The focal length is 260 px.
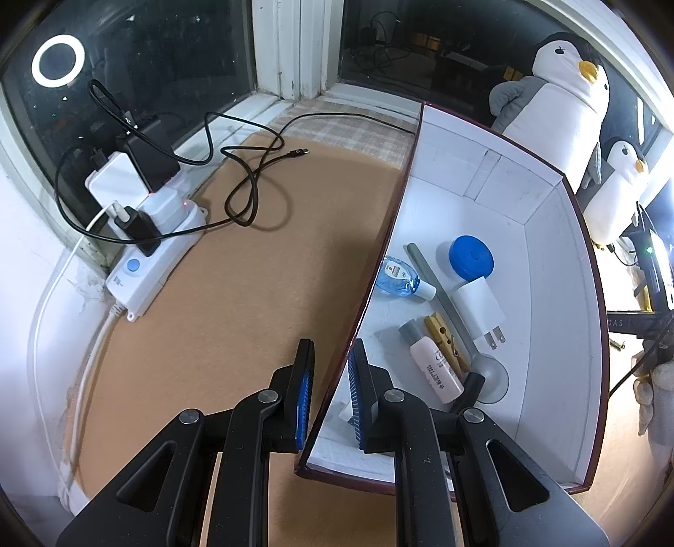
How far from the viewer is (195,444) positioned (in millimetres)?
55

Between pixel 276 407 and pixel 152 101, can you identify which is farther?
pixel 152 101

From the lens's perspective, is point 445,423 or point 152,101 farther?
point 152,101

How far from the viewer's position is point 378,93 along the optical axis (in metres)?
0.383

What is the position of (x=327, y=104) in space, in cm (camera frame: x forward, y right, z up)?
(38.6, -0.9, 31.1)

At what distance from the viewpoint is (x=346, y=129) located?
0.347 m

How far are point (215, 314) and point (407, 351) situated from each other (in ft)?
0.533

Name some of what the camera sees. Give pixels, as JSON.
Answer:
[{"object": "box", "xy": [560, 336]}]

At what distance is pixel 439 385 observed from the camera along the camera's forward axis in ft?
0.560

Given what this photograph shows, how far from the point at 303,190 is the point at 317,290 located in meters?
0.122

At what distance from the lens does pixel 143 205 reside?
7.30 inches

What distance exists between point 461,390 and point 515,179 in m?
0.243

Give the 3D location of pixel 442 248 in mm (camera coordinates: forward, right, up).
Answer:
(246, 113, 32)

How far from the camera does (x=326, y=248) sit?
240 mm

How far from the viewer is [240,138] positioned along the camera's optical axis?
1.041 feet

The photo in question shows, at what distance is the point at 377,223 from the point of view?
258 millimetres

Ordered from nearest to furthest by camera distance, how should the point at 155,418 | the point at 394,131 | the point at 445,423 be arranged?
the point at 445,423 → the point at 155,418 → the point at 394,131

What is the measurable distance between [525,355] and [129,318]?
0.386 metres
